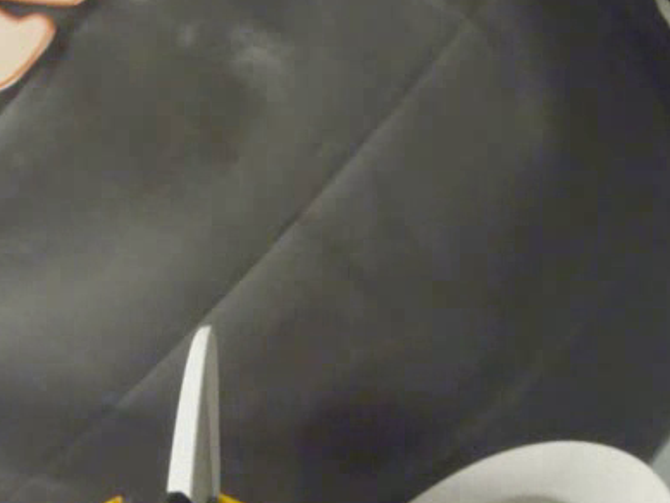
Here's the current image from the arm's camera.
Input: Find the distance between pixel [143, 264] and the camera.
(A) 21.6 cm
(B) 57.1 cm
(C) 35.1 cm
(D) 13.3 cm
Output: B
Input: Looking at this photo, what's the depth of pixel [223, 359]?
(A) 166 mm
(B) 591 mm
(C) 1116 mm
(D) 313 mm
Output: B
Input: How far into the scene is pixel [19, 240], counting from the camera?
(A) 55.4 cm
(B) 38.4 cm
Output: A
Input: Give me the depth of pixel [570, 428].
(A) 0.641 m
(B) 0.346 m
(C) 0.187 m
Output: A
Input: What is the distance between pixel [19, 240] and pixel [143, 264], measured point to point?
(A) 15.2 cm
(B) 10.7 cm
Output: A
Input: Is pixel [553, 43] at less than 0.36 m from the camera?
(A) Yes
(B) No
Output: B
